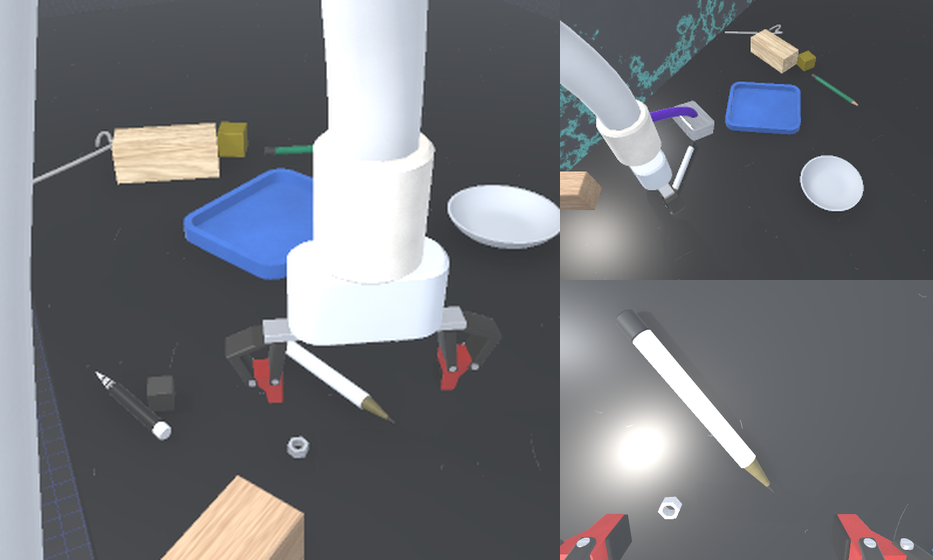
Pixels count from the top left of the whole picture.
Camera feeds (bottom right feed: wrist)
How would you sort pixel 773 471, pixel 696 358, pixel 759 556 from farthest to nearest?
pixel 759 556 > pixel 773 471 > pixel 696 358

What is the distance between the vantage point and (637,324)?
0.121 metres

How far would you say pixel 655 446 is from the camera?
5.97 inches

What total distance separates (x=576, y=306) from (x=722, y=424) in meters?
0.104

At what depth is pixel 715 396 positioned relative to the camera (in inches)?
5.60

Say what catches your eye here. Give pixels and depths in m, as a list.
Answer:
- marker (689,392): 0.130 m
- nut (667,511): 0.162 m

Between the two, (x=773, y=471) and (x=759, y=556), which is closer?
(x=773, y=471)

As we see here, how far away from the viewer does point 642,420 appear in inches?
5.78

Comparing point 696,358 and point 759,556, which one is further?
point 759,556

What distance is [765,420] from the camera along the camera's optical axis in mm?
147

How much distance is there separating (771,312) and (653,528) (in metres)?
0.167

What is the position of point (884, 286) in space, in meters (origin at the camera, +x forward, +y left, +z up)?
(0.125, -0.075, 0.073)

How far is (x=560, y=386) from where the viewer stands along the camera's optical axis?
0.462 ft

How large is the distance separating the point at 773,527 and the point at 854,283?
16.4cm

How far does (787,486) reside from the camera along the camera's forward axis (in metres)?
0.160

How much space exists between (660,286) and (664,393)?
0.193 feet

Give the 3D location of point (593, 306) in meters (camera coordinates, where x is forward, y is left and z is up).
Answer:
(0.128, 0.085, 0.063)

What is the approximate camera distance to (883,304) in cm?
12.8
